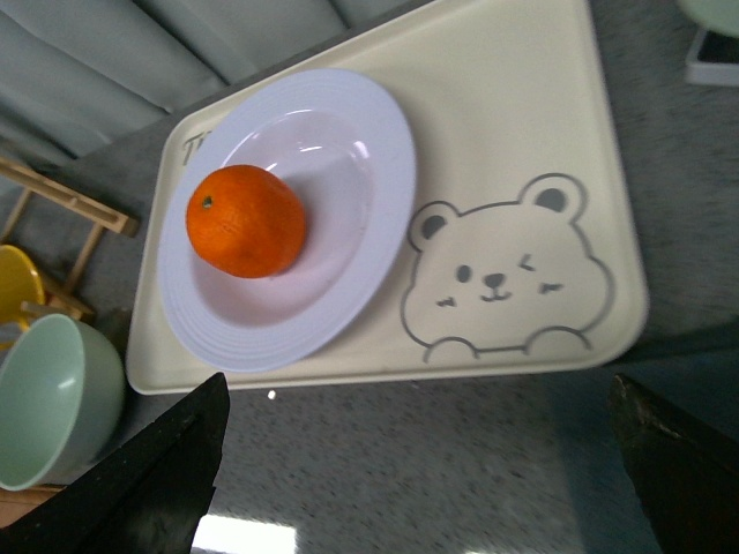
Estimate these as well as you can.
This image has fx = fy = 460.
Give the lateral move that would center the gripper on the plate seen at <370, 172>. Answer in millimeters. left: 9 millimeters
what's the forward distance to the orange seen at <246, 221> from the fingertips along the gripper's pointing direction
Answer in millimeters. 191 millimeters
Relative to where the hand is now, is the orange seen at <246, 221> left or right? left
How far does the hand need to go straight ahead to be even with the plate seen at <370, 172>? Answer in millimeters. 223 millimeters
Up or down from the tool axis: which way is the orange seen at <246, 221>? down
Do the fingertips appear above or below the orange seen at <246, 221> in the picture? below
